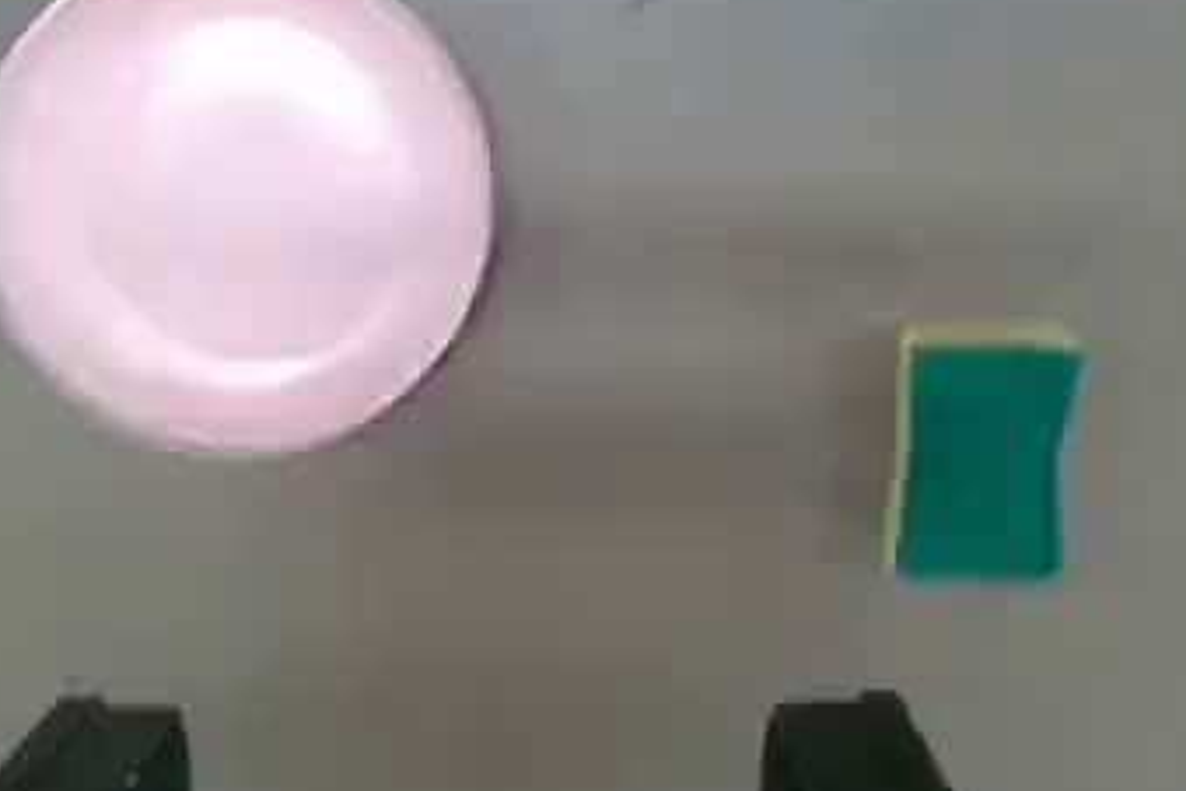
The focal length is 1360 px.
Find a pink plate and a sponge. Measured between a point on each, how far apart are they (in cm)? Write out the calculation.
Pink plate: pixel (232, 197), depth ~ 53.8 cm
Sponge: pixel (984, 467), depth ~ 54.2 cm
Offset in the image plane ~ 31.9 cm
Depth offset = 54.2 - 53.8 = 0.4 cm
Distance = sqrt(offset in the image plane**2 + depth offset**2) = sqrt(31.9**2 + 0.4**2) = 31.9 cm
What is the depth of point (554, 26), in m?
0.531
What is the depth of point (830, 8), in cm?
53.0
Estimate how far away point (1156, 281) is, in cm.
55.3
